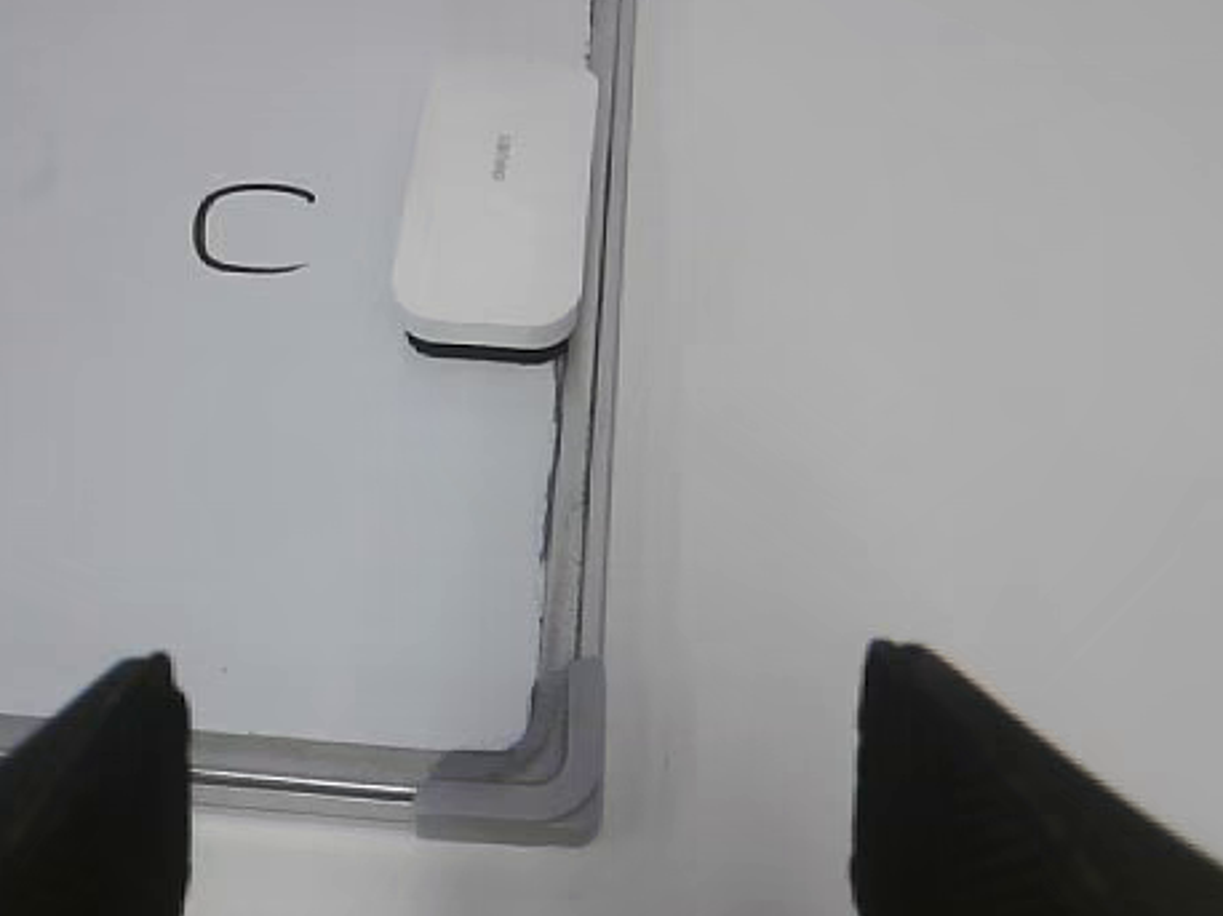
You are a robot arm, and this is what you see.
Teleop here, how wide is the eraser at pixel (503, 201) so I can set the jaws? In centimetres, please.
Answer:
Best guess: 6.1 cm.
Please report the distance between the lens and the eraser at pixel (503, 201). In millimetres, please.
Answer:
It's about 435 mm away.
